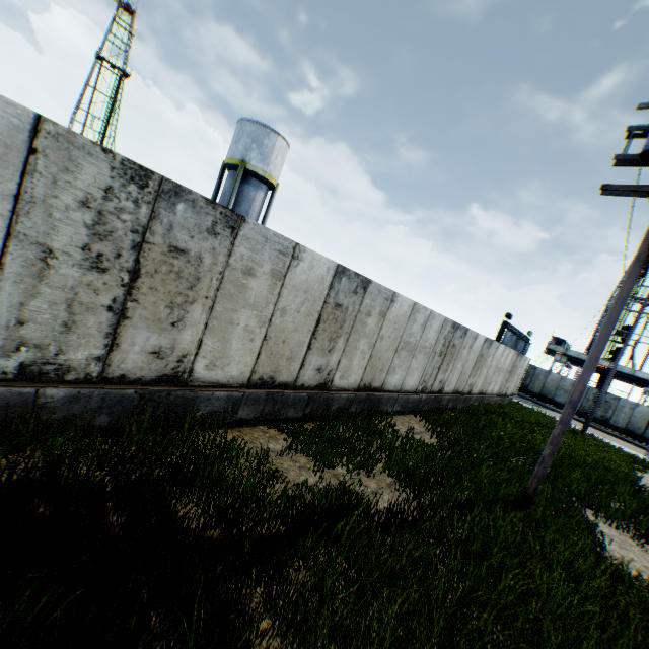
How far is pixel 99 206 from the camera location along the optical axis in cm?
388

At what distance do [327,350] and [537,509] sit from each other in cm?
564

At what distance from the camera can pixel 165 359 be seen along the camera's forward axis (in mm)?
5027

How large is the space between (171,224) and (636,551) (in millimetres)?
11948

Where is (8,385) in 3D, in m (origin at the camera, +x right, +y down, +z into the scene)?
(-3.70, 0.72, 3.80)

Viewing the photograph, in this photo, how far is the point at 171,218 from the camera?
14.6 ft

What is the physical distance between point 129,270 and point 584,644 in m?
7.04

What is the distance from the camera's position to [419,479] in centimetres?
679

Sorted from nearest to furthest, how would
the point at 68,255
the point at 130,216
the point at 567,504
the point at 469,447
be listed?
1. the point at 68,255
2. the point at 130,216
3. the point at 567,504
4. the point at 469,447

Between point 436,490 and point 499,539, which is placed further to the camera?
point 436,490

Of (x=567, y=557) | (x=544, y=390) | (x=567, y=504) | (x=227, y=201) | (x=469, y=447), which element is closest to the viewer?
(x=567, y=557)

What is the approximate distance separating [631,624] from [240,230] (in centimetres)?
762

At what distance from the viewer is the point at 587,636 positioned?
3779mm

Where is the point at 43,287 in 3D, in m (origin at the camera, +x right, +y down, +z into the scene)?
(-3.26, -0.43, 3.76)

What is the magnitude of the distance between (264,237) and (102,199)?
7.57 feet

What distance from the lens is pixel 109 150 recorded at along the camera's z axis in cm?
377

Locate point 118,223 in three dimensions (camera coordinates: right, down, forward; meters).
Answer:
(-2.58, -1.26, 4.05)

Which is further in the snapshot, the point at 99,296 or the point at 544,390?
the point at 544,390

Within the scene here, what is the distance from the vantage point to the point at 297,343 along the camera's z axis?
6859mm

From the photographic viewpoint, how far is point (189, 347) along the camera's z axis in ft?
17.1

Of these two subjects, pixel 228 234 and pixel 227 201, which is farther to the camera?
pixel 227 201

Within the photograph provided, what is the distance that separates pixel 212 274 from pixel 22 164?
2.37 m

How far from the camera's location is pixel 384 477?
21.9ft
